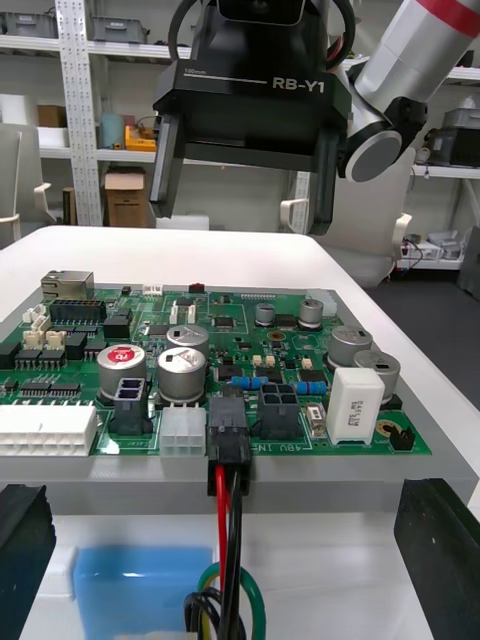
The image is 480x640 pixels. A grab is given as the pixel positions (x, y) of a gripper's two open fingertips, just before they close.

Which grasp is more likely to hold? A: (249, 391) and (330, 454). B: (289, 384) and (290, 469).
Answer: B

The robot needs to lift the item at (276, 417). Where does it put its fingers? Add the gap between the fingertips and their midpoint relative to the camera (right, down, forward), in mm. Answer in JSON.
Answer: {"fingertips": [[281, 372], [293, 490]], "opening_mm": 60, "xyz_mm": [17, 36, 139]}

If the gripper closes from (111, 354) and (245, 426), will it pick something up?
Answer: No

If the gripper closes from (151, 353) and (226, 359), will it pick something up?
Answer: Yes

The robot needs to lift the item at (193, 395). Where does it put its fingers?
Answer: [[143, 347], [234, 404]]

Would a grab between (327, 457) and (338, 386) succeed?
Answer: Yes

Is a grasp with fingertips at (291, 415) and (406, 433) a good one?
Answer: Yes

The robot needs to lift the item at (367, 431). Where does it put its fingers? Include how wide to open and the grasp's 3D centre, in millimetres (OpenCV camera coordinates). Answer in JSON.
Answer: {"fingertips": [[287, 402], [414, 441]], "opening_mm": 44, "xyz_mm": [38, 36, 136]}

